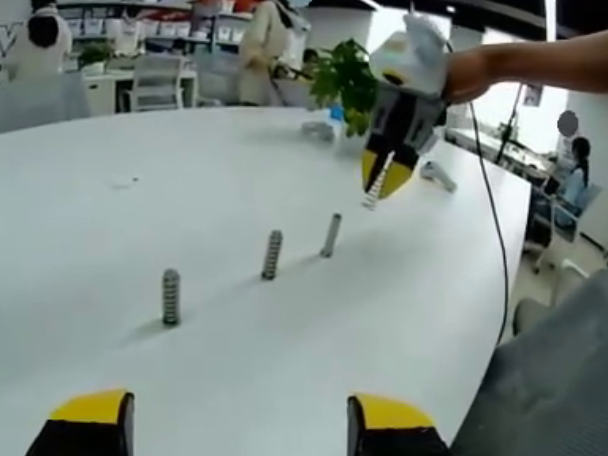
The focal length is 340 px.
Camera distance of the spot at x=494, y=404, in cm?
About 27.6 centimeters from the camera.

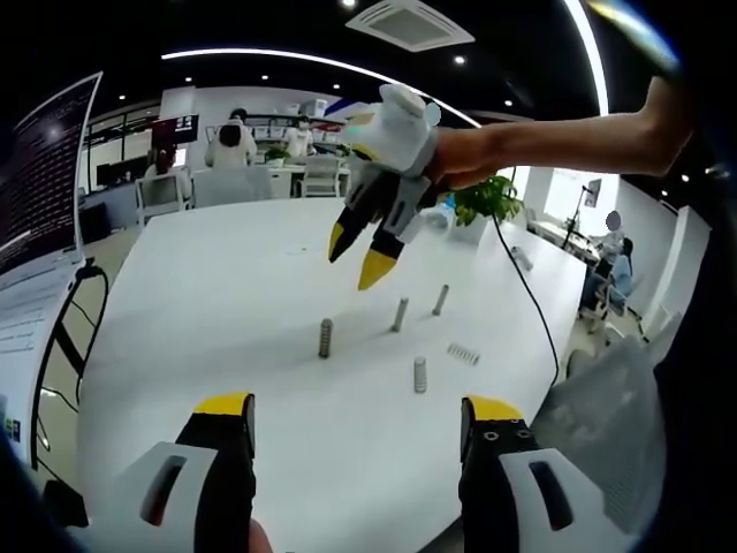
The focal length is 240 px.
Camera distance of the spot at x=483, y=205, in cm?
About 78.2 centimeters from the camera.

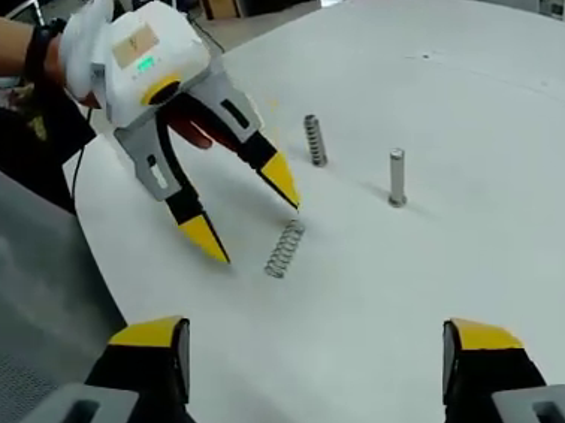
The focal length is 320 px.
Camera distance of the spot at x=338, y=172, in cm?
About 32.5 centimeters from the camera.

